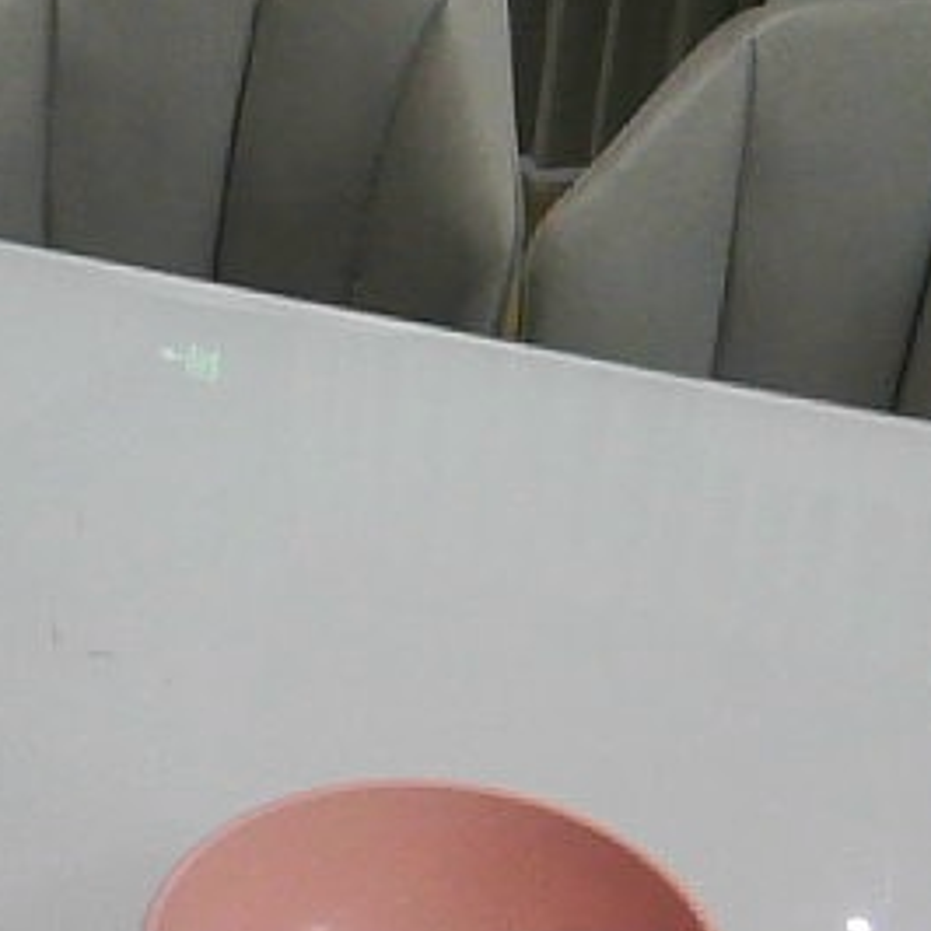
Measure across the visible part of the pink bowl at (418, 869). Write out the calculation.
Physical size ≈ 13.4 cm
Edges: (145, 925), (708, 925)
Apparent size = 708 - 145 = 563 px
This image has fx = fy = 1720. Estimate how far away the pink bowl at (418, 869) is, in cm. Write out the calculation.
Depth = focal length × physical size / apparent size = 1720 × 13.4 / 563 = 40.9 cm
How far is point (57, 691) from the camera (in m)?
0.58
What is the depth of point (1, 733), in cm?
55.9
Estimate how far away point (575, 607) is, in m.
0.67
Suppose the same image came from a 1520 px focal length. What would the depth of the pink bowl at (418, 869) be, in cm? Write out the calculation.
Depth = focal length × physical size / apparent size = 1520 × 13.4 / 563 = 36.2 cm
